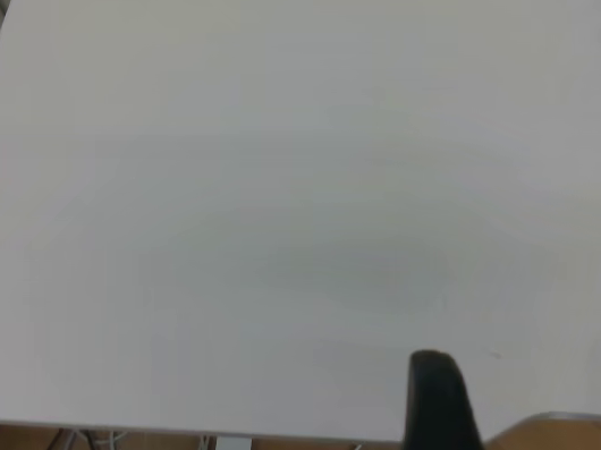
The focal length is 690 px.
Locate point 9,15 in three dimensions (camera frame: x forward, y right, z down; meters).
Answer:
(0.638, -0.259, -0.187)

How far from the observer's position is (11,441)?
1.479 m

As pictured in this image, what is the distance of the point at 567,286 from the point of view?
49.6 cm

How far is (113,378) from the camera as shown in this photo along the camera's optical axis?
1.592ft

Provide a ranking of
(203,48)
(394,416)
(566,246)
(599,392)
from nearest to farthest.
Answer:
(394,416) < (599,392) < (566,246) < (203,48)

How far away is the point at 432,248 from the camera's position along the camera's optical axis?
0.514 meters

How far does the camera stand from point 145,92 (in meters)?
0.593

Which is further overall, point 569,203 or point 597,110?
point 597,110

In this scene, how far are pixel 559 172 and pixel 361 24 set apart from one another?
214mm

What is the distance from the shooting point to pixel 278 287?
1.667ft

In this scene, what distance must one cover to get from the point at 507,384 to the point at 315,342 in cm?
13.4

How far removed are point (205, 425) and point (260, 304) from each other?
92 millimetres

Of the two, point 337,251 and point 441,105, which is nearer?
point 337,251

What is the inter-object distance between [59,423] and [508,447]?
111.6 cm

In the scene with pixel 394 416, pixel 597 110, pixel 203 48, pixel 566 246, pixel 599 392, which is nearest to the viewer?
pixel 394 416

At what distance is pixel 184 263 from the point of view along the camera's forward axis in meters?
0.521

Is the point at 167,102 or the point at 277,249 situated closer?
the point at 277,249

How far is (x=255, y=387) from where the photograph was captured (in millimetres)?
476

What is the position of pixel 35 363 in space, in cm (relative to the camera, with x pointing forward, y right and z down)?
(49.3, -18.5, 9.7)

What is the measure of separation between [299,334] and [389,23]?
29.3cm

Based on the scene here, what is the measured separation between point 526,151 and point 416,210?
0.103m

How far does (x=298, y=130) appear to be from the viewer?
1.862 ft

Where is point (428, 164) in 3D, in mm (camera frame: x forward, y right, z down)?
(547, 101, -48)
